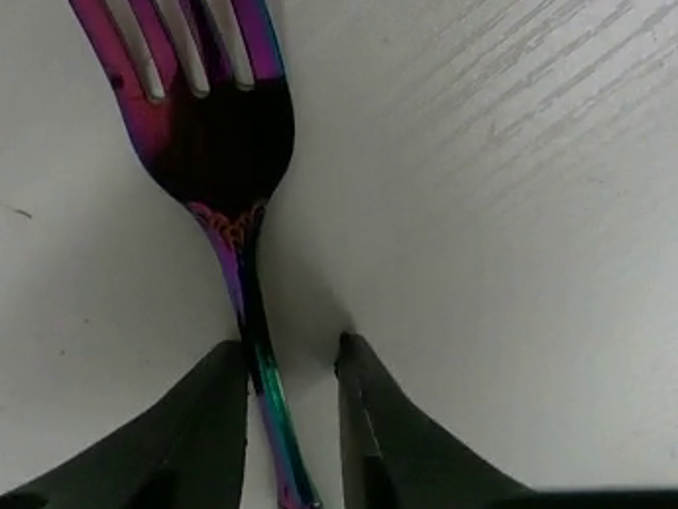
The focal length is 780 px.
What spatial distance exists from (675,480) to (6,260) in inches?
5.97

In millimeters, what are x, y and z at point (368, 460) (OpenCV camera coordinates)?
(3, 23, 89)

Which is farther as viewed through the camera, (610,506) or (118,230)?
(118,230)

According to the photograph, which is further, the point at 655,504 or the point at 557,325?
the point at 557,325

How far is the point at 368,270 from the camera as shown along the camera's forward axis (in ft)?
0.471

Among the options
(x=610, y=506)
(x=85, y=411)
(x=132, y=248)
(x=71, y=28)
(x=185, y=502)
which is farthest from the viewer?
(x=85, y=411)

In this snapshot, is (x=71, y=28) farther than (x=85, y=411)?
No

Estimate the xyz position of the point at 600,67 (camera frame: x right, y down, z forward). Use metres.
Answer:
(0.042, -0.030, 0.124)

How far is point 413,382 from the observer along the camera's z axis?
15.9cm

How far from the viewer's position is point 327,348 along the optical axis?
0.502 feet

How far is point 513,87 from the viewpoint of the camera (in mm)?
125

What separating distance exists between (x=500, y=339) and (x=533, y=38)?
60 millimetres

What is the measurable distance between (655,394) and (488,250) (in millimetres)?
53

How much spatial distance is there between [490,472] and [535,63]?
6.8 cm

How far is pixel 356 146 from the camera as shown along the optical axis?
0.426 ft

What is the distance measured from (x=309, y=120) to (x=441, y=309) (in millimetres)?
46

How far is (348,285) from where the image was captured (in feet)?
0.476

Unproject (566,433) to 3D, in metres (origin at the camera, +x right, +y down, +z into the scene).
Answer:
(0.049, 0.039, 0.169)

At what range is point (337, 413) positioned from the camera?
0.536 ft

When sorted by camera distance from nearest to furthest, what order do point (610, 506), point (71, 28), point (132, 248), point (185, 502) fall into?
1. point (610, 506)
2. point (185, 502)
3. point (71, 28)
4. point (132, 248)

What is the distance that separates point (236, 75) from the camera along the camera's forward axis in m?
0.121

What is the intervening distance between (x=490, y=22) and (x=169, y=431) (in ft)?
0.250

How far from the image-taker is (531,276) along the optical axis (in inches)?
5.73
